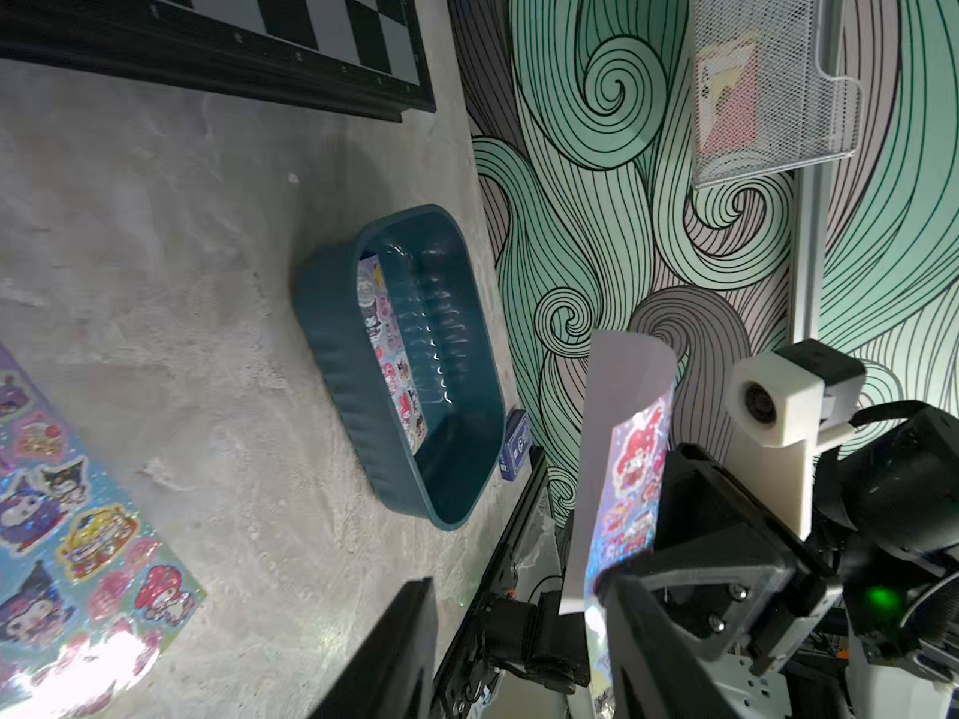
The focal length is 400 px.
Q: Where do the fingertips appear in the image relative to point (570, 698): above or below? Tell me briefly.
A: The fingertips appear above point (570, 698) in the image.
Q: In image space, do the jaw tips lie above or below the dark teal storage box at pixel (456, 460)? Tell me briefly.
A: The jaw tips appear below the dark teal storage box at pixel (456, 460) in the image.
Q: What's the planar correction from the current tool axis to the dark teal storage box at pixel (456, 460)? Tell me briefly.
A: You'd move 0.066 metres to the left and 0.172 metres down.
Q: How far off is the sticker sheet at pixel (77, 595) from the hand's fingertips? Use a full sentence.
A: The distance from the fingertips to the sticker sheet at pixel (77, 595) is 0.212 metres.
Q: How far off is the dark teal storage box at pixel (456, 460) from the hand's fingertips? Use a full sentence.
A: The distance from the fingertips to the dark teal storage box at pixel (456, 460) is 0.317 metres.
